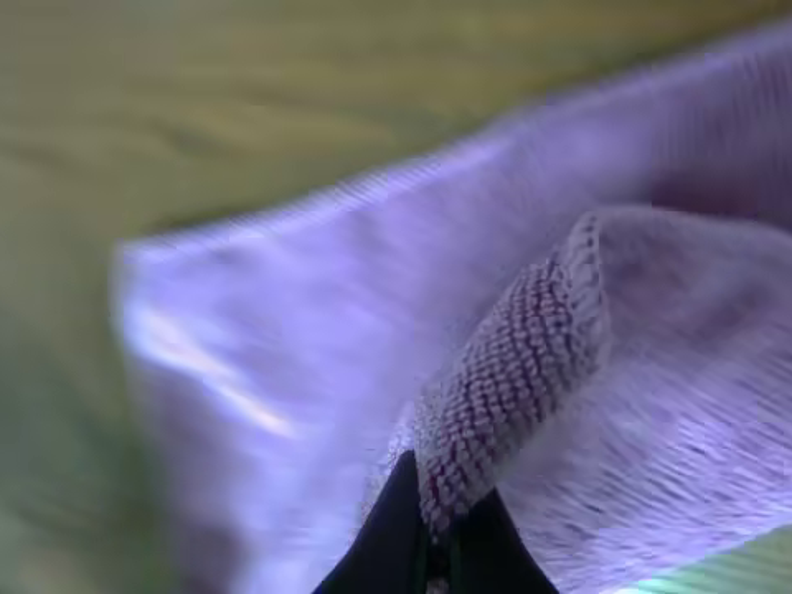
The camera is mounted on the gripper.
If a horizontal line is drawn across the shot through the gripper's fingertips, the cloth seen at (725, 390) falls above it.
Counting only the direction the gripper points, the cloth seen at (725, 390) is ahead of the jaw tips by 4.1 cm.
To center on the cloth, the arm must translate right.
